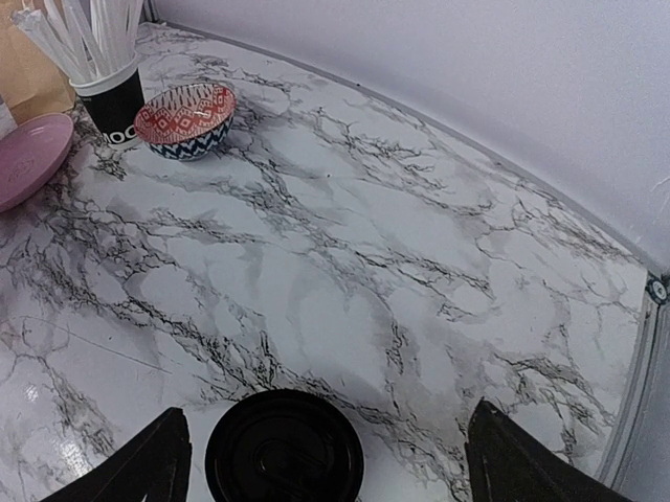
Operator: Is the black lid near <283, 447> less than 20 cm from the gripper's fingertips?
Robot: Yes
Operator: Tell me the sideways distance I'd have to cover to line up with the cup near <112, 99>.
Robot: Left: 24.1 cm
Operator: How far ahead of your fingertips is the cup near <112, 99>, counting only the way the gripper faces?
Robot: 31.6 cm
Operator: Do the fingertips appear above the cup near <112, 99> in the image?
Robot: No
